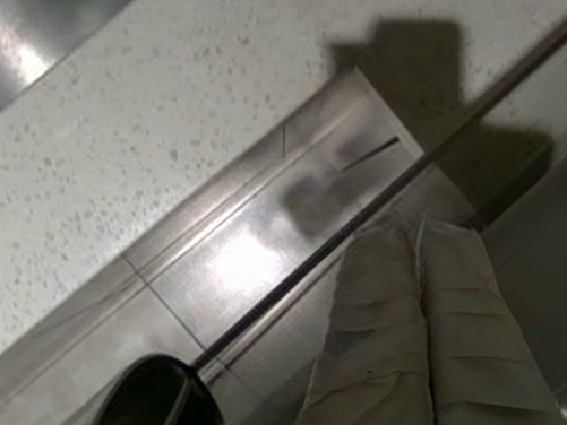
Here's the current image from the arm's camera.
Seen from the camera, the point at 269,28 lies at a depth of 41cm.
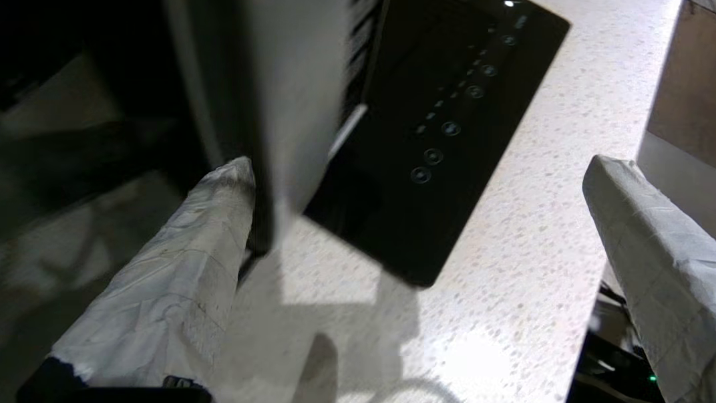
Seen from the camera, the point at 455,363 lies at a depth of 25cm.
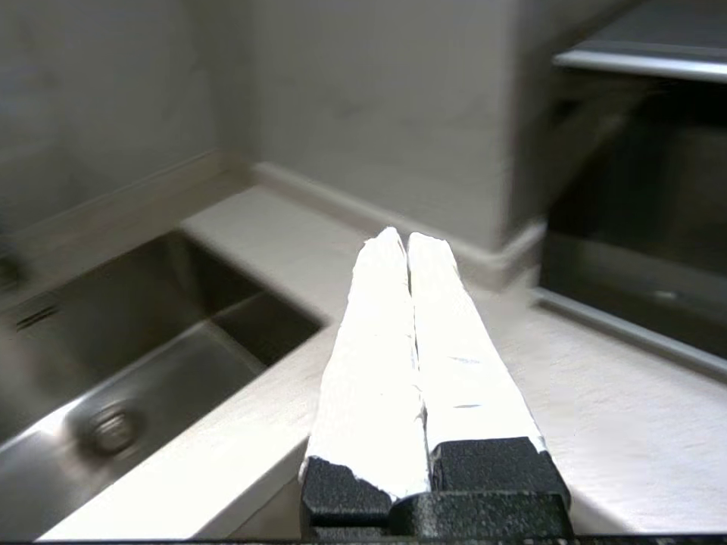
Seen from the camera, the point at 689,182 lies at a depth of 41cm.
